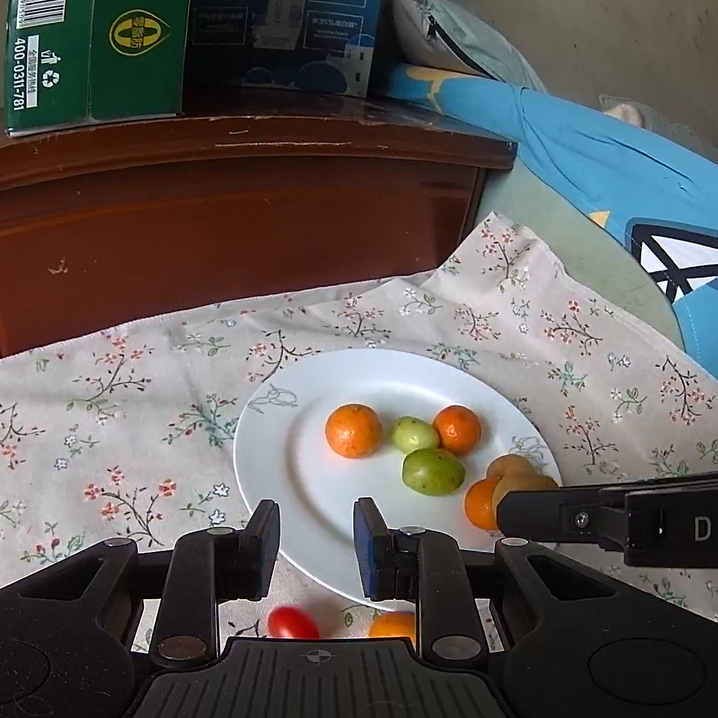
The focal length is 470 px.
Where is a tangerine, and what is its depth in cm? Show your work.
Location: (352, 427)
Opposite edges: (325, 430), (381, 430)
Span in the image = 381 − 325 = 56 px
Physical span ≈ 3.3 cm
Depth = focal length × physical span ÷ span in the image = 470 × 3.3 ÷ 56 = 27.7 cm
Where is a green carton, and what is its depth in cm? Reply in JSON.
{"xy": [97, 36], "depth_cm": 18.8}
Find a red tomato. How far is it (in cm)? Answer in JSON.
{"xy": [286, 623], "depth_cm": 18.7}
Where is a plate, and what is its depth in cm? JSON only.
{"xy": [286, 464], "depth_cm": 26.4}
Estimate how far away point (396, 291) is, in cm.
42.3
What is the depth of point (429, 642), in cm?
6.3
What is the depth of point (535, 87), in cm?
41.8
